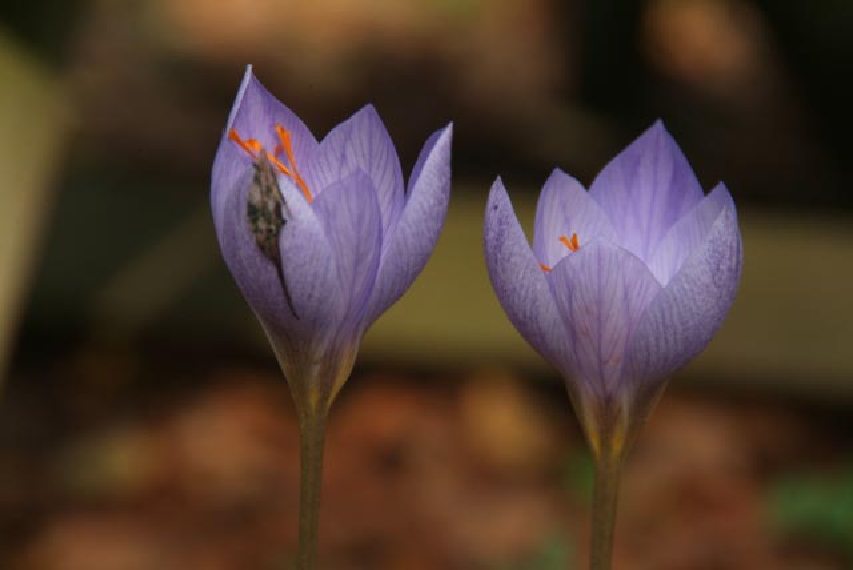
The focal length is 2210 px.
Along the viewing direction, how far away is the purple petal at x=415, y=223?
That's 11.8 inches.
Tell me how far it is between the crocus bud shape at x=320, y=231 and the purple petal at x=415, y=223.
Somewhere around 0.5 inches.
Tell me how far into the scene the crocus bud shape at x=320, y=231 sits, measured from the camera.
11.8 inches from the camera.
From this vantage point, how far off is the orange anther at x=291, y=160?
That's 12.6 inches.
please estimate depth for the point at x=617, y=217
It's 13.2 inches away.
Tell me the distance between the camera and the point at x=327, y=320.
I'd estimate 12.2 inches.
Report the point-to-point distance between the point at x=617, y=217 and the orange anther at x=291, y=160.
Around 2.0 inches, point to point.
